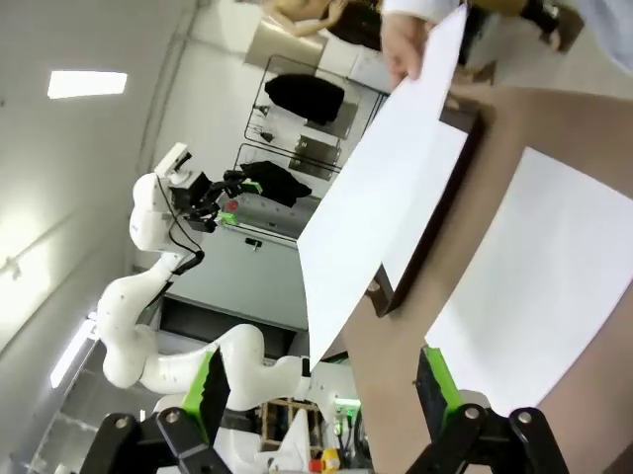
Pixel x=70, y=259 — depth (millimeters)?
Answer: Maybe 2782 millimeters.
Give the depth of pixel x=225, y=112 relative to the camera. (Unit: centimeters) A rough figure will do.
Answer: 395 centimeters or so.
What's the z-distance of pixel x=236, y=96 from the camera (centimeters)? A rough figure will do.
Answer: I'd estimate 388 centimeters.
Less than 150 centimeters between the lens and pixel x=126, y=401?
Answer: No
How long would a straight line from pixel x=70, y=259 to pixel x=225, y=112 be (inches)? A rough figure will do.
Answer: Close to 94 inches.
